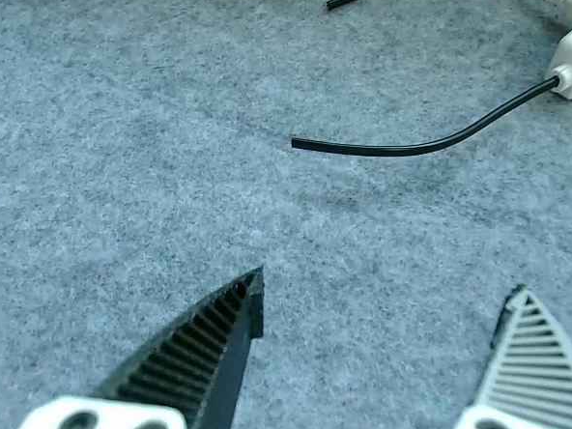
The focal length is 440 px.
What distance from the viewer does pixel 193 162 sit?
24.6cm

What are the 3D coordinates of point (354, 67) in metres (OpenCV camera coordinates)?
(0.041, -0.089, 0.268)

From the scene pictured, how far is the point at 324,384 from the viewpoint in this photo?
0.18 m

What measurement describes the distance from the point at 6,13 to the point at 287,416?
0.38 meters

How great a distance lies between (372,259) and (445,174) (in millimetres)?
61

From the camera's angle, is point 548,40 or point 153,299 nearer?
point 153,299

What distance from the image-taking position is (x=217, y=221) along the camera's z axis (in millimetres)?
223

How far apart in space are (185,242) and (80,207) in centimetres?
6.8

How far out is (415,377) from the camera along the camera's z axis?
173mm

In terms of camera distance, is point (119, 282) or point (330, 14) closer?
point (119, 282)

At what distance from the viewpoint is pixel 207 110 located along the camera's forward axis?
10.46 inches

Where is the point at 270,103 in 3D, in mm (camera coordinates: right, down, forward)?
(-9, -66, 261)

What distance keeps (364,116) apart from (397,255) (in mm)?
87

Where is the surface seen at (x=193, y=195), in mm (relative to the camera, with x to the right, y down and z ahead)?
(-49, -10, 234)

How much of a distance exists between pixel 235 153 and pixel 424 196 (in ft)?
0.34

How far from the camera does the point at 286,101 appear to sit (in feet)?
0.85

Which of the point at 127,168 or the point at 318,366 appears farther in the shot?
the point at 127,168

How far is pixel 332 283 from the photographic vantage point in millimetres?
197

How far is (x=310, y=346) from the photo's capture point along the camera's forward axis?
0.605 feet

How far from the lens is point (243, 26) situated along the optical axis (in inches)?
11.96

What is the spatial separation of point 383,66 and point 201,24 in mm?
134
